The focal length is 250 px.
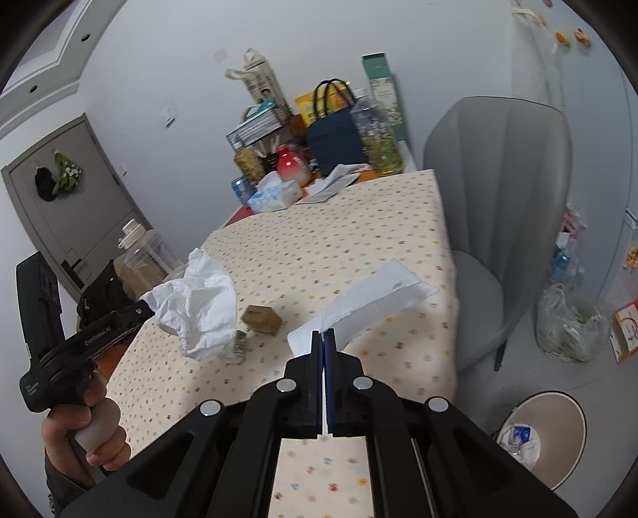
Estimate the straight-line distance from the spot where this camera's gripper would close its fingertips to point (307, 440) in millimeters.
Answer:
140

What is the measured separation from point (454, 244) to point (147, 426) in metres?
0.882

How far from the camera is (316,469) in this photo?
0.553ft

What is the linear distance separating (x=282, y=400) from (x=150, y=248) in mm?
533

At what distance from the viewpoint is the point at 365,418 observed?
0.222 ft

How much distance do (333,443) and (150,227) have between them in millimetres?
2071

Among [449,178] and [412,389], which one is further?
[449,178]

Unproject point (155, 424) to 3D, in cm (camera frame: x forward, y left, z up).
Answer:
(26.5, 25.6, -23.7)

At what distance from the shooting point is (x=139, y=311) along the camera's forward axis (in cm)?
17.3

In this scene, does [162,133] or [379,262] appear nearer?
[379,262]

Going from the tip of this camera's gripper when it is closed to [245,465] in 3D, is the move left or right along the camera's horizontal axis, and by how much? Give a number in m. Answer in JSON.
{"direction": "left", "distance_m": 0.019}

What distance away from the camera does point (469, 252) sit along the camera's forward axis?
2.131ft

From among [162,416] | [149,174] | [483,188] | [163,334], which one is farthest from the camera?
[149,174]

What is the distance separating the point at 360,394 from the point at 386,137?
22.97 inches

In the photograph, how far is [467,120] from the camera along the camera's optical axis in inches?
18.23

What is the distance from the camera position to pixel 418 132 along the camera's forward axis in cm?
79.8

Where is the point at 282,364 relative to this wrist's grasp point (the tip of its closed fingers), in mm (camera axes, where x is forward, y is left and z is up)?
(149, 45, -73)

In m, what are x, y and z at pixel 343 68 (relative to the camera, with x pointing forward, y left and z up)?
(0.689, -0.095, 0.784)

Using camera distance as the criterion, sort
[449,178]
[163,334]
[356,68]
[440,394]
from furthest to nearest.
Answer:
[356,68] > [449,178] > [163,334] > [440,394]

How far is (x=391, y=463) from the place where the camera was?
0.044 metres

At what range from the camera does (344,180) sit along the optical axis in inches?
24.98

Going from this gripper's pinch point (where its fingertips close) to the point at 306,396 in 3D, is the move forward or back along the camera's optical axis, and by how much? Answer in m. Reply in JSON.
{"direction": "back", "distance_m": 0.052}

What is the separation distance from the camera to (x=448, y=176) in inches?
23.01

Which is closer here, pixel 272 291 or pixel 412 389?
pixel 412 389

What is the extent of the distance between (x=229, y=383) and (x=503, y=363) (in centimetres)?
97.2

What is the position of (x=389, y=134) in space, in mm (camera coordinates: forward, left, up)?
(502, -168, 332)

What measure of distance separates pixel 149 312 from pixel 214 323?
64 millimetres
